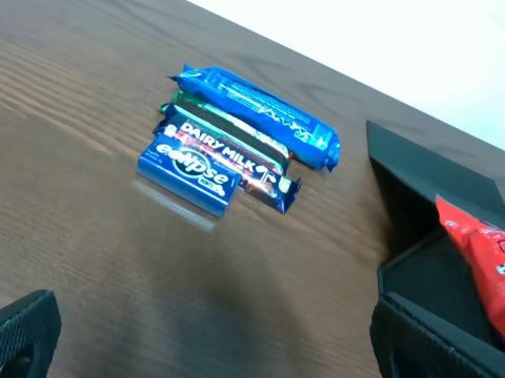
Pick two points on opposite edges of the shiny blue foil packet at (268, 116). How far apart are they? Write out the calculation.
True span: about 18.1 cm
Edges: (185, 66), (337, 157)
Apparent span = sqrt((337 - 185)^2 + (157 - 66)^2) = 177 px
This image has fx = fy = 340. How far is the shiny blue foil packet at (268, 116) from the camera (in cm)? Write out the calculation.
Depth = focal length * true span / apparent span = 340 * 18.1 / 177 = 34.8 cm
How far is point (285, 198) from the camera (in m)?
0.300
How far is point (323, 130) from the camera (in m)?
0.331
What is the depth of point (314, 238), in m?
0.298
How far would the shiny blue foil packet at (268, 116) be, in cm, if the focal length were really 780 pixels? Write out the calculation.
Depth = focal length * true span / apparent span = 780 * 18.1 / 177 = 79.8 cm
